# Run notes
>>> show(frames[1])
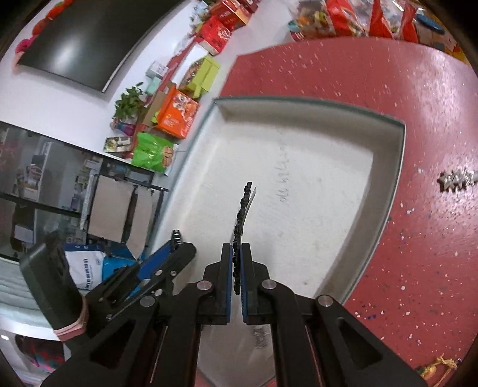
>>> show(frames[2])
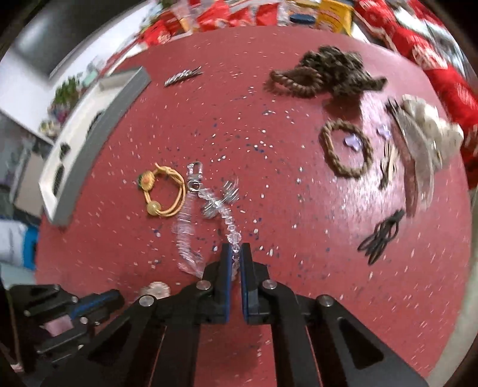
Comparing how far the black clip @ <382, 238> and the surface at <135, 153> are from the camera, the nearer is the black clip @ <382, 238>.
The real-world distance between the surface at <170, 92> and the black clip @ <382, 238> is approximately twelve inches.
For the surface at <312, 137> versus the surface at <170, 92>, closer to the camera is the surface at <312, 137>.
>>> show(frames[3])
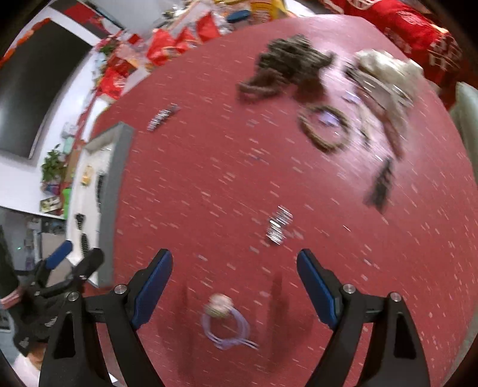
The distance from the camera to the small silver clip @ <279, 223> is seven inches.
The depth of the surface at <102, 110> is fifty-seven inches.
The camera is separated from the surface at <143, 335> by eight inches.
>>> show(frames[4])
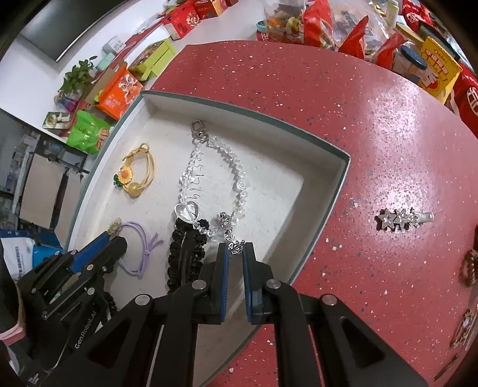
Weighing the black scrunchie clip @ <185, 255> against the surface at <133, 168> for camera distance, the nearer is the black scrunchie clip @ <185, 255>.
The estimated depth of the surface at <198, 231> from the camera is five inches.
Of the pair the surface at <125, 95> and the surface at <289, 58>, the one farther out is the surface at <125, 95>.
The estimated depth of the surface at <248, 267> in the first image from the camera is four inches.
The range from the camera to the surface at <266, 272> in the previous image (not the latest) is six inches.
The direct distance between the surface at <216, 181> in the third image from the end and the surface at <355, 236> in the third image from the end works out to five inches.
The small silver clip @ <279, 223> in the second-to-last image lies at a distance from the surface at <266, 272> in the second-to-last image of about two inches.
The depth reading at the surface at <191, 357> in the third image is seven inches.
